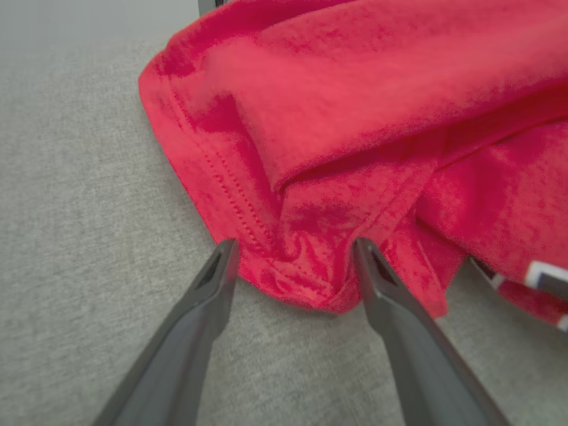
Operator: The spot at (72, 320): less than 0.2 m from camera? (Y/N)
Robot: Y.
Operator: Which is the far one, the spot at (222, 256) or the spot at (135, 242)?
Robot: The spot at (135, 242).
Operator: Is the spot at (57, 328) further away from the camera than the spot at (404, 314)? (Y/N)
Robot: Y.
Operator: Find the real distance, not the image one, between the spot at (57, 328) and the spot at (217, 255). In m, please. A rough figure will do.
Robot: 0.06 m.
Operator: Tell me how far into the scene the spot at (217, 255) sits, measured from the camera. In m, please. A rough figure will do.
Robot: 0.09 m.
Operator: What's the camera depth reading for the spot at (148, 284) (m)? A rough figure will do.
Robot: 0.11 m.
